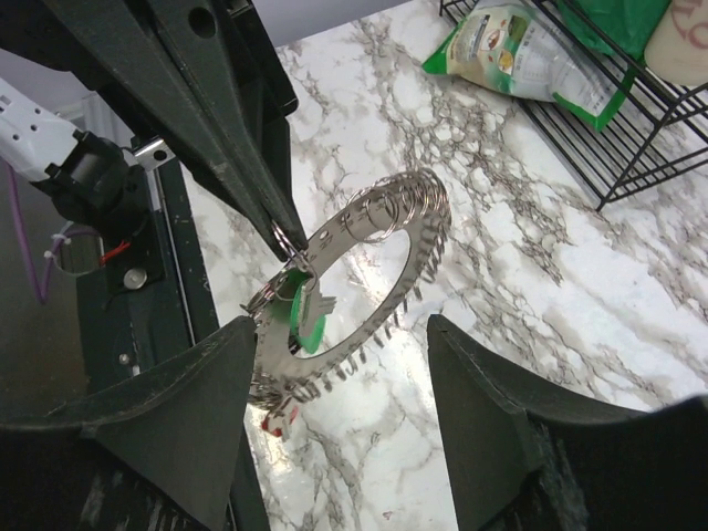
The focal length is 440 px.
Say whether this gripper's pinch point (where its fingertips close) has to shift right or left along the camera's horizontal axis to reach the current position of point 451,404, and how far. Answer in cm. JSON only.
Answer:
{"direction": "right", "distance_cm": 3.0}

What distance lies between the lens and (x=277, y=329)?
6.86 inches

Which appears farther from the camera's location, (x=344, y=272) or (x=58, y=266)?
(x=58, y=266)

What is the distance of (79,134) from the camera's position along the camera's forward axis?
454 mm

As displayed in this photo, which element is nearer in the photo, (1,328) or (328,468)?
(328,468)

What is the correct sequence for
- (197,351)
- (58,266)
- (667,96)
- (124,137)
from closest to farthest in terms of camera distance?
(197,351) < (667,96) < (58,266) < (124,137)

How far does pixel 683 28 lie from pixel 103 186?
1.934 ft

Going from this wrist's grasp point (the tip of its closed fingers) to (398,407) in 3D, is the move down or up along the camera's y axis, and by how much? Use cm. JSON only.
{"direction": "down", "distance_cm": 12.5}

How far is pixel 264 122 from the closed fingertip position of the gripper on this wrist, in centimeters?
10.4

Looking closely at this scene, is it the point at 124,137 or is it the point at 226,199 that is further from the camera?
the point at 124,137

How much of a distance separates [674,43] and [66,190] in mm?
612

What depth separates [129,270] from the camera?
1.788ft

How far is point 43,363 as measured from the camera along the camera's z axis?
51.0 centimetres

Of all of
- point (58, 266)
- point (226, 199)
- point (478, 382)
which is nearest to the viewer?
point (478, 382)

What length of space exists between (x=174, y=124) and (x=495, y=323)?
408 mm

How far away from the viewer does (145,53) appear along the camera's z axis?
0.139m

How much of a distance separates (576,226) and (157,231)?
531mm

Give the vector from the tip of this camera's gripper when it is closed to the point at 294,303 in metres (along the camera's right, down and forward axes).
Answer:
(-0.018, -0.006, 0.020)

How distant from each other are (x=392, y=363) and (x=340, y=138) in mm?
329

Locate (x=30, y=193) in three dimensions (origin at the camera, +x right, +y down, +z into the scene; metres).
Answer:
(-0.482, -0.110, 0.633)

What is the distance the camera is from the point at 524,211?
533 mm

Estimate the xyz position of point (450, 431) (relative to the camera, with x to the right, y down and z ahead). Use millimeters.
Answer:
(24, 42, 110)

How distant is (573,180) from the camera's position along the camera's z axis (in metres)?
0.545

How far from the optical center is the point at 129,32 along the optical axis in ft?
0.447

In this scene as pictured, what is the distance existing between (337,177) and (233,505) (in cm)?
40.3

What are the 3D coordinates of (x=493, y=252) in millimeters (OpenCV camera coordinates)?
(162, -18, 513)

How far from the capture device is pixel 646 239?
0.501 metres
